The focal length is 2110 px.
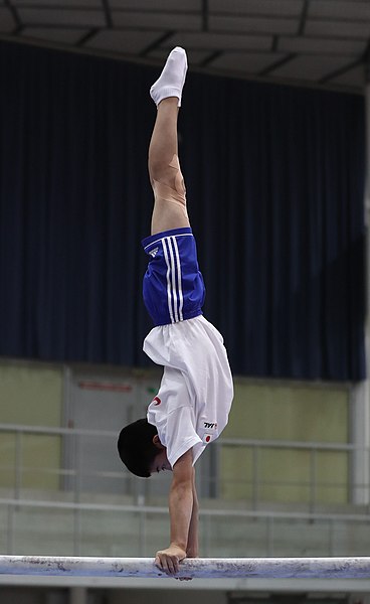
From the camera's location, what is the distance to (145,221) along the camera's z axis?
105 feet

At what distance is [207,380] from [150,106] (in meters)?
23.3

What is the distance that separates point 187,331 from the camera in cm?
977

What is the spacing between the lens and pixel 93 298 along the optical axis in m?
31.2

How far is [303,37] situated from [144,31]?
7.71ft

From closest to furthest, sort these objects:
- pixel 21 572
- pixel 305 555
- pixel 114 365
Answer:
pixel 21 572 < pixel 305 555 < pixel 114 365

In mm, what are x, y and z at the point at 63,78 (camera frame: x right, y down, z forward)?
(-1819, -3359, 31678)

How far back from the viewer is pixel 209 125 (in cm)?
3312

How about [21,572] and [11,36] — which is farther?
[11,36]

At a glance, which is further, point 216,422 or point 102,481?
point 102,481

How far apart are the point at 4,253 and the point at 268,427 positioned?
5170mm

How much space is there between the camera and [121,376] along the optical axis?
32148 millimetres

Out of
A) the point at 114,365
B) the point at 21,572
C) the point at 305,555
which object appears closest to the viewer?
the point at 21,572

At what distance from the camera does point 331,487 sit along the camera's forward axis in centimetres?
3265

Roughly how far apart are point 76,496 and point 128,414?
19.5ft

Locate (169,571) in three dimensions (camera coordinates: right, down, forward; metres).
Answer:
(-0.06, 1.12, 8.78)

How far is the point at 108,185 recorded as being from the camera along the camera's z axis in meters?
32.0

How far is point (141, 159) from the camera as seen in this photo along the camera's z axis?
32369 millimetres

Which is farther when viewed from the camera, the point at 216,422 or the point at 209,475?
the point at 209,475

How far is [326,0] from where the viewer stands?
28800 mm

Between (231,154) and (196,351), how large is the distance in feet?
77.8

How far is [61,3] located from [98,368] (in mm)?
5670

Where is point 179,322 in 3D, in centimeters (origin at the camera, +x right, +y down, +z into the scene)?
(-3, 10, 980)
